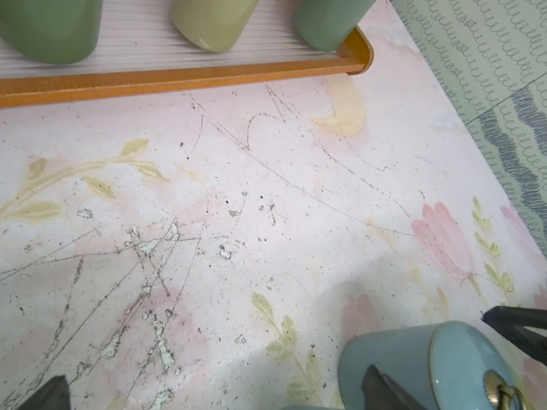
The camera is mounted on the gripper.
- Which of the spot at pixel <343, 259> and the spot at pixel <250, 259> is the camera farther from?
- The spot at pixel <343, 259>
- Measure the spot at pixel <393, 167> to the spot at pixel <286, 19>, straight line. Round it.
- 24 centimetres
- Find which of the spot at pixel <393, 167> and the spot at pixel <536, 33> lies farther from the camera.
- The spot at pixel <536, 33>
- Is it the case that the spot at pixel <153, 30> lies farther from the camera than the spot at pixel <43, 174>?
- Yes
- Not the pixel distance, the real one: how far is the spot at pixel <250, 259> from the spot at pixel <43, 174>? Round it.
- 17 centimetres
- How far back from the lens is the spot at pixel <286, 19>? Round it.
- 44 centimetres
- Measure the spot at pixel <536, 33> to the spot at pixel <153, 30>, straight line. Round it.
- 66 centimetres
